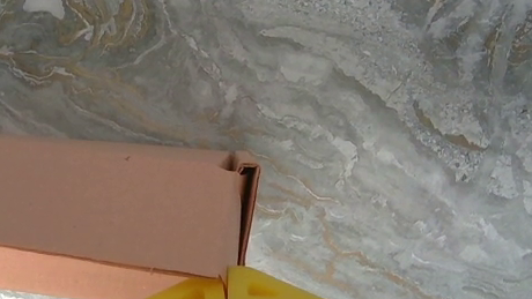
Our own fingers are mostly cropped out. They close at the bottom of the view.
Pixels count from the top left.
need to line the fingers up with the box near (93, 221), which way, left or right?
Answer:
left
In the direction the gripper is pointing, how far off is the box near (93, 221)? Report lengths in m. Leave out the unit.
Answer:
0.011
